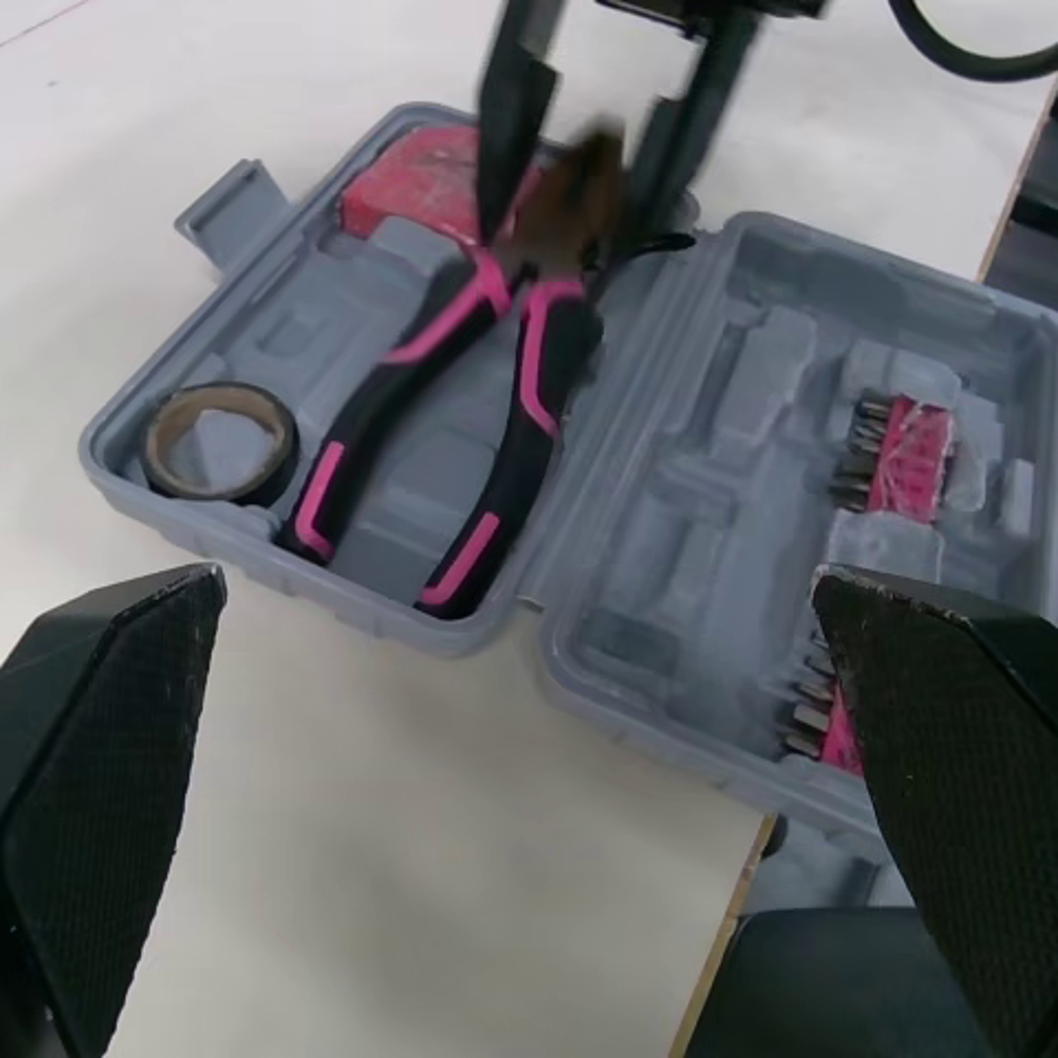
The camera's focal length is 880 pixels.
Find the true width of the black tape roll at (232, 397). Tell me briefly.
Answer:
Roughly 4 cm.
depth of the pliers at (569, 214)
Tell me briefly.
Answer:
24 cm from the camera.
